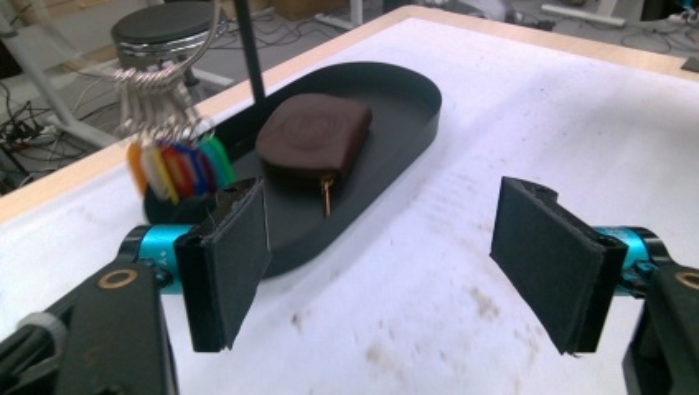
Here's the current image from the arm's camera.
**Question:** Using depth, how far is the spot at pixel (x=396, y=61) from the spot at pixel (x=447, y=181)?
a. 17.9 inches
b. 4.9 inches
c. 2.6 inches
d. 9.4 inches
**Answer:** d

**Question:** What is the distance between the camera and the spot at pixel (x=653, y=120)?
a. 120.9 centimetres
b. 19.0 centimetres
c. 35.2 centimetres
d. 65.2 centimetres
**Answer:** c

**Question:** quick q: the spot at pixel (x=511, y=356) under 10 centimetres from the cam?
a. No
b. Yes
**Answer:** a

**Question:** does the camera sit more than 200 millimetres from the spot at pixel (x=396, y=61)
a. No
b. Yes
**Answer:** b

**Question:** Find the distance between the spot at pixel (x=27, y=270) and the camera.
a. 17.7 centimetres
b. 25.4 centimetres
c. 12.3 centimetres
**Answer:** b

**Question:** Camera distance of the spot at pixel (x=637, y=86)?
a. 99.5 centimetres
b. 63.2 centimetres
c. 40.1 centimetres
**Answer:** c

